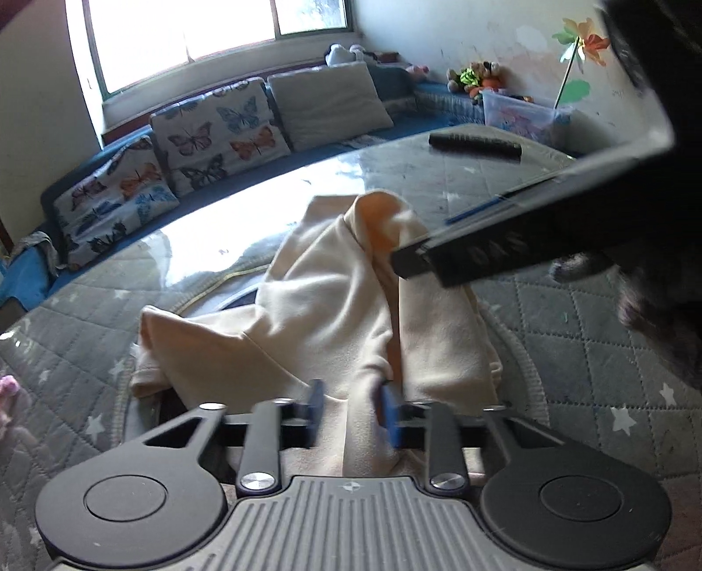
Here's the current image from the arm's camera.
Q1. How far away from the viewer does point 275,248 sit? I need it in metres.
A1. Approximately 0.33 m.

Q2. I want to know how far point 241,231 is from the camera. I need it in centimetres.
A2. Approximately 36 cm.

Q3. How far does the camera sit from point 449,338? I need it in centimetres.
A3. Approximately 17 cm.

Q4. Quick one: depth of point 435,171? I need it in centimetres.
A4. Approximately 43 cm.

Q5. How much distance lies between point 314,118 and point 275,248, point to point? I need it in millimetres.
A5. Approximately 1525 mm.

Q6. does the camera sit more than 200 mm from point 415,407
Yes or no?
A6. No.

